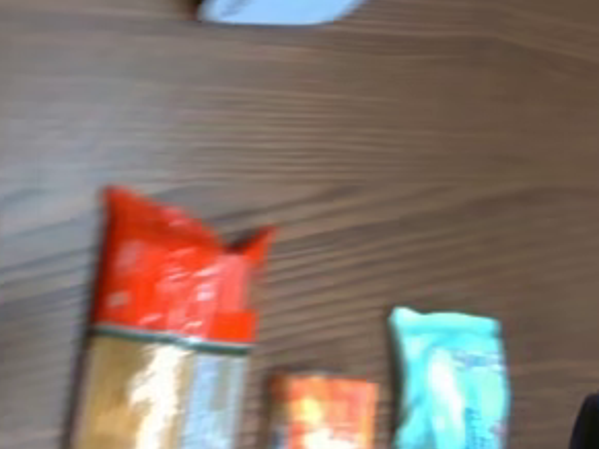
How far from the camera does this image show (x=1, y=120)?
31.2cm

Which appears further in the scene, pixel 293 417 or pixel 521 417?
pixel 521 417

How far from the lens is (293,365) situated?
390mm

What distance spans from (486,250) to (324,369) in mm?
145

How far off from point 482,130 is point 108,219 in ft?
0.869

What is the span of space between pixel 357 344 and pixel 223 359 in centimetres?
11.0

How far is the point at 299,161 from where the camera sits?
15.64 inches

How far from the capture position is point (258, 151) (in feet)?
1.259

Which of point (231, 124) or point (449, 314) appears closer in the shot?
point (231, 124)

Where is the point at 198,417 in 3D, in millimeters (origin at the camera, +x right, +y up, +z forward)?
(-49, -92, 320)

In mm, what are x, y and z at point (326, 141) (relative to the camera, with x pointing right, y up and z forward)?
(15, 50, 407)

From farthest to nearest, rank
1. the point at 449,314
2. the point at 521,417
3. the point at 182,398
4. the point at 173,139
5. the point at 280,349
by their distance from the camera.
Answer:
1. the point at 521,417
2. the point at 449,314
3. the point at 280,349
4. the point at 173,139
5. the point at 182,398

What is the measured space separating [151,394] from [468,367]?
20.8 centimetres

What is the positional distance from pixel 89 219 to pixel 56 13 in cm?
10.8

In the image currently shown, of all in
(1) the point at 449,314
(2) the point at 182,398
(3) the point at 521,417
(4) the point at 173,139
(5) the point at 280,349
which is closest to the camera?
(2) the point at 182,398

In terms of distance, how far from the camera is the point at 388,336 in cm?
42.3

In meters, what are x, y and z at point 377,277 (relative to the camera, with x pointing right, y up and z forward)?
(0.046, -0.032, 0.422)

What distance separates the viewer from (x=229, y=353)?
1.082 ft

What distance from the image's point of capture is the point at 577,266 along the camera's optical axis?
1.671 ft

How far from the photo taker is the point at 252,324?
1.121 ft

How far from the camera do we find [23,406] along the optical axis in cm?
31.3

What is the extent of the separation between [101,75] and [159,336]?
0.457ft

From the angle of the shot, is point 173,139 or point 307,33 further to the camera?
point 307,33
